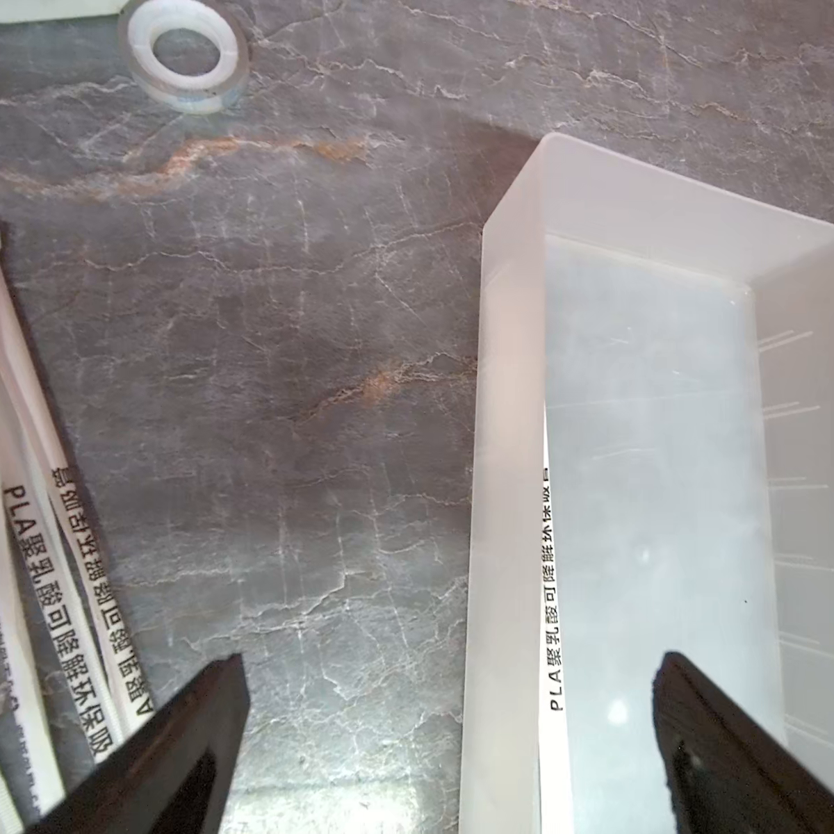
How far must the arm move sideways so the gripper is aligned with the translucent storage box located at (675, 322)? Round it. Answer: 12 cm right
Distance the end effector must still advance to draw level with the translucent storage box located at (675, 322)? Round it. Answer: About 18 cm
